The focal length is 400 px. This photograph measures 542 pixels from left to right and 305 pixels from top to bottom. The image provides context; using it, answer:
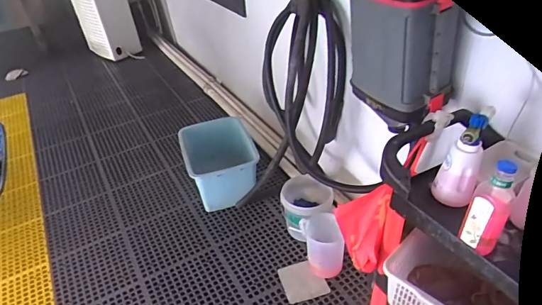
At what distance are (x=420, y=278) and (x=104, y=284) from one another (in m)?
1.69

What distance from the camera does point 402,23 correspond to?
1.13 meters

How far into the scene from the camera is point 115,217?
2.65 meters

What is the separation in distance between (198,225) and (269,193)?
487mm

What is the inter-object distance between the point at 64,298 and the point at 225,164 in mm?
1164

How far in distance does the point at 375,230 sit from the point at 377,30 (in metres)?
0.62

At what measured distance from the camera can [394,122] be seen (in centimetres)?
143.2

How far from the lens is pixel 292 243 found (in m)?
2.21

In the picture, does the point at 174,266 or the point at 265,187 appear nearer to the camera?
the point at 174,266

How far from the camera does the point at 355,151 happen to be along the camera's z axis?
2155 mm

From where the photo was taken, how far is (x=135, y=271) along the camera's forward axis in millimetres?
2217

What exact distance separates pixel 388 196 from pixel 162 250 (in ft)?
5.13

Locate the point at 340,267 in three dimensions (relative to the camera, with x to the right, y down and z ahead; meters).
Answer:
(0.335, 0.559, 1.935)

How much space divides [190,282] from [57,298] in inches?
29.06

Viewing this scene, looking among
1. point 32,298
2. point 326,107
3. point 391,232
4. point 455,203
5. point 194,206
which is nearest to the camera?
point 455,203

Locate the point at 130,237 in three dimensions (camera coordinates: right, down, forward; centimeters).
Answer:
(-87.2, 52.5, 247.2)

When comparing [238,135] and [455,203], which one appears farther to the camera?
[238,135]

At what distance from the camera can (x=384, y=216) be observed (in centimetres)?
125.2

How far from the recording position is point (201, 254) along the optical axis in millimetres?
2268

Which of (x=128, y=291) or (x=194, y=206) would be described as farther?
(x=194, y=206)

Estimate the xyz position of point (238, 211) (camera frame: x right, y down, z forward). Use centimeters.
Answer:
(-20.5, 36.3, 247.8)

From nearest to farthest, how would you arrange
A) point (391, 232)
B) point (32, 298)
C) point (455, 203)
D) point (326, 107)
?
point (455, 203)
point (391, 232)
point (326, 107)
point (32, 298)

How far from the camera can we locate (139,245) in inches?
95.18
